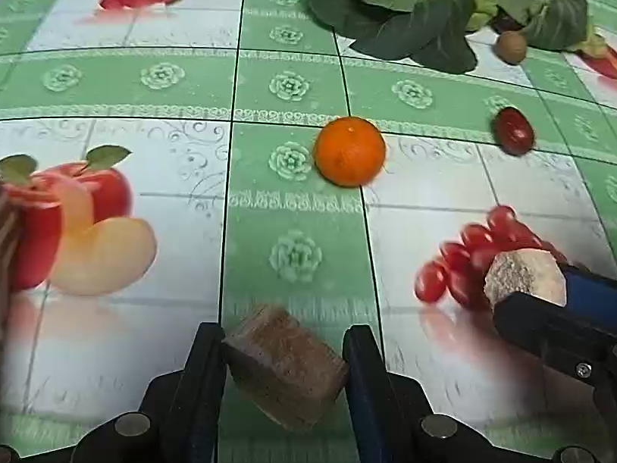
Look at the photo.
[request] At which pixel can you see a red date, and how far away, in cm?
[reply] (514,128), 22 cm
